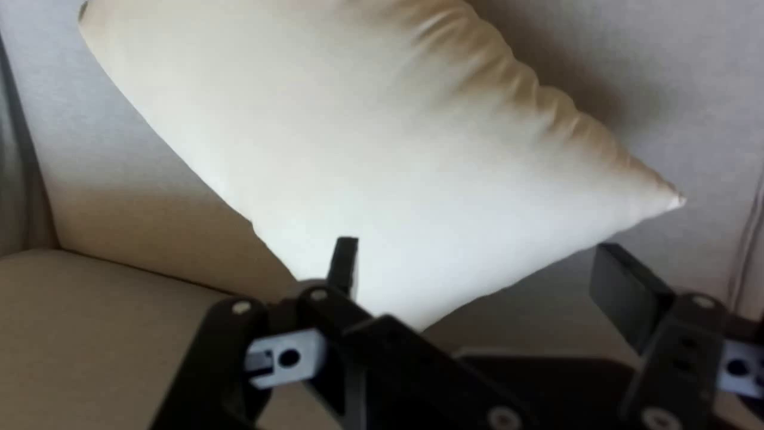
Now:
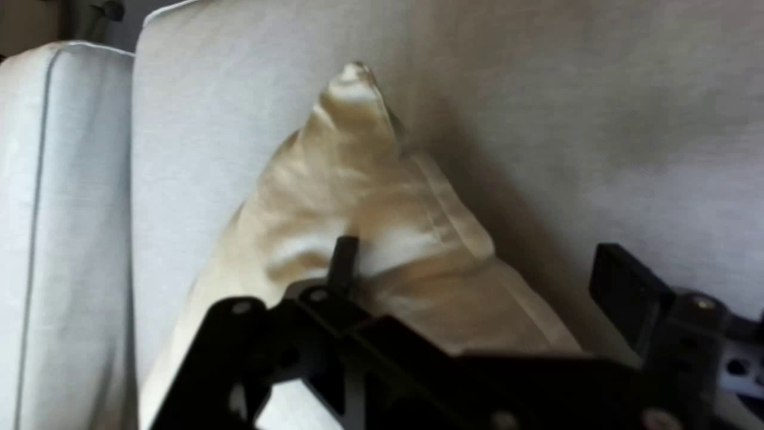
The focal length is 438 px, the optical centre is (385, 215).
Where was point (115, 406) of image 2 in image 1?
[17, 176]
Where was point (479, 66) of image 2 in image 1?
out of view
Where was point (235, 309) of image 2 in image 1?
on the gripper
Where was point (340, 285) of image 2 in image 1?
on the gripper
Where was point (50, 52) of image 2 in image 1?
out of view
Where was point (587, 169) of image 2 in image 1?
out of view
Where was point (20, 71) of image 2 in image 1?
out of view
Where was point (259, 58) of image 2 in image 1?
out of view
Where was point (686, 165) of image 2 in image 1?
out of view
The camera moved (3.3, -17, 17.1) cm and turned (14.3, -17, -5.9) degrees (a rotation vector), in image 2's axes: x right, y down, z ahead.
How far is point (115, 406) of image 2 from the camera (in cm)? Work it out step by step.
Same point in image 1: (17, 176)
Lens distortion: small
Corrected for the turn = (17, 176) rotated by (-14.3, 17, 5.9) degrees = (198, 258)
Disparity in y = 258 − 406 = -148 px
Pixels from centre = 258 − 215 = 43 px
Depth = (focal length × move down − pixels from centre × move ahead) ÷ disparity = (438 × (-17) − 43 × 17.1) ÷ (-148) = (-7446 − 735.3) ÷ (-148) = -8181.3 ÷ (-148) = 55.3 cm
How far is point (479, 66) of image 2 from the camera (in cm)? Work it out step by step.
Same point in image 1: out of view, so can't triangulate
Depth ≈ 24.5 cm
